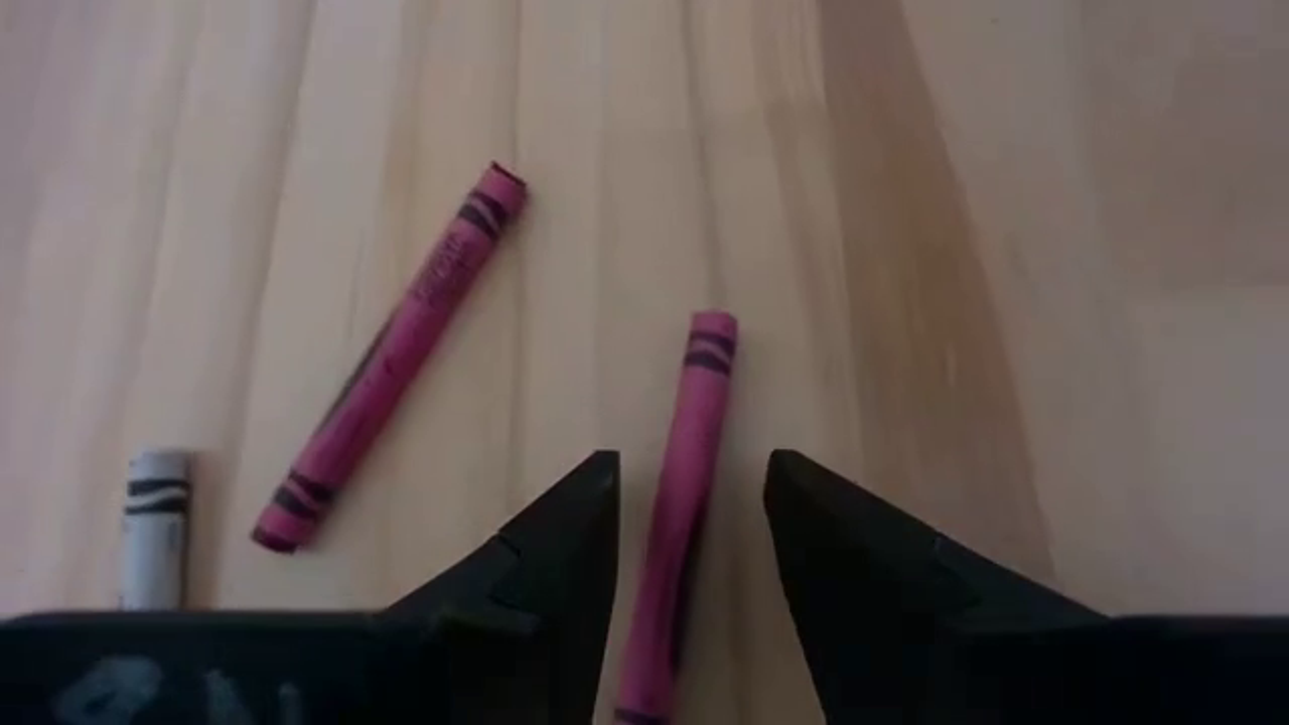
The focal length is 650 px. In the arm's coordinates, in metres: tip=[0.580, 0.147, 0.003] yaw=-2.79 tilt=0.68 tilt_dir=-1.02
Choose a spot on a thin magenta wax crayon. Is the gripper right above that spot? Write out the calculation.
Thin magenta wax crayon: at (681, 474)
Going straight down, the gripper lands at: (709, 482)
Gap right in the picture ≈ -0.003 m
Gap up in the picture ≈ 0.000 m
Picture right, in the arm's axes = (cos(yaw), sin(yaw)) = (cos(-2.79), sin(-2.79)) = (-0.939, -0.344)
Picture up, in the arm's axes = (-sin(yaw), cos(yaw)) = (0.344, -0.939)
Move = gap right · picture right + gap up · picture up = -0.003 · (-0.939, -0.344) + 0.000 · (0.344, -0.939) = (0.003, 0.001) m
Target = tip + move = (0.580, 0.147) + (0.003, 0.001) = (0.583, 0.148) m
Length of the move = √(0.003² + 0.001²) = 0.003 m
Lined up (within 0.02 m)? 0.003 < 0.02, so yes
